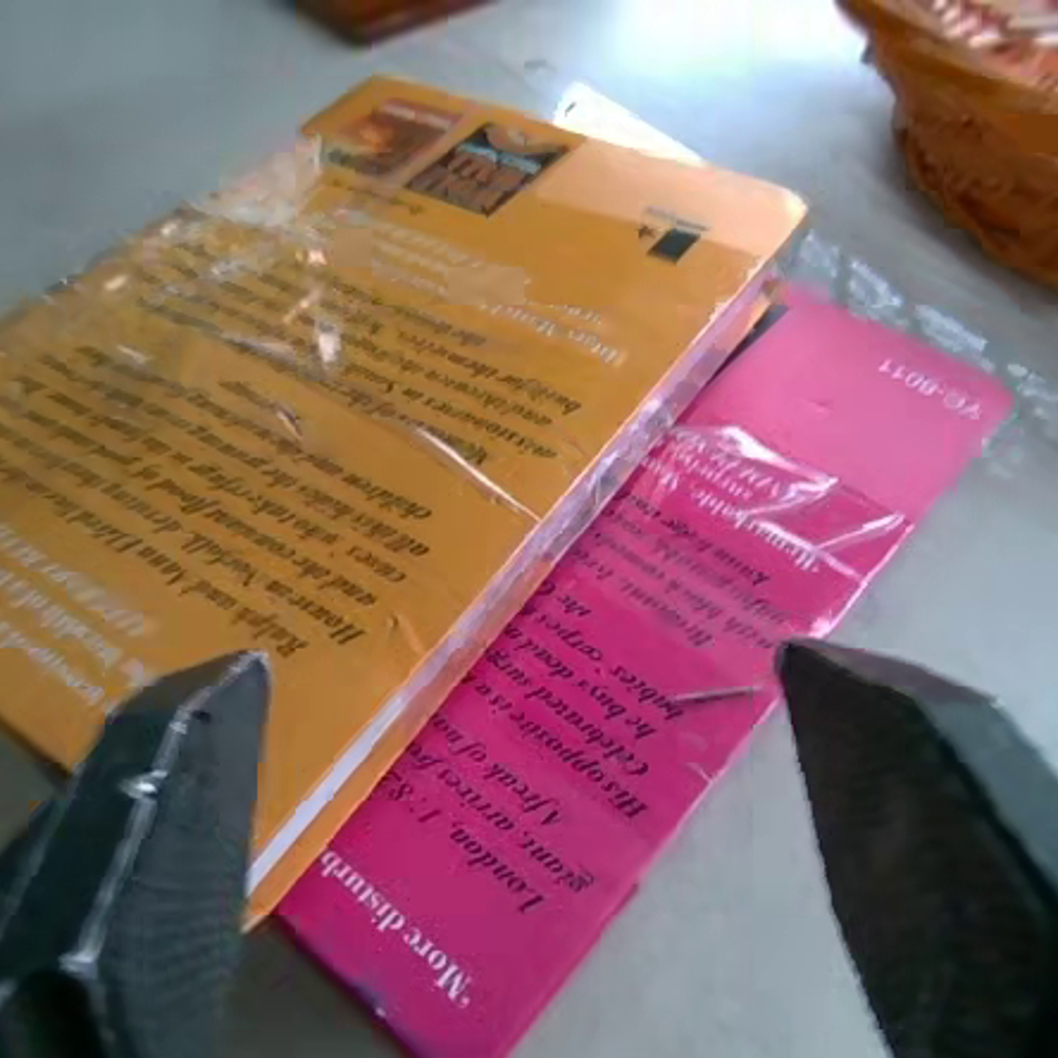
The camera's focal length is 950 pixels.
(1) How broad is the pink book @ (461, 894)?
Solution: 4.7 cm.
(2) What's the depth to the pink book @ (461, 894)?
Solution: 15.0 cm.
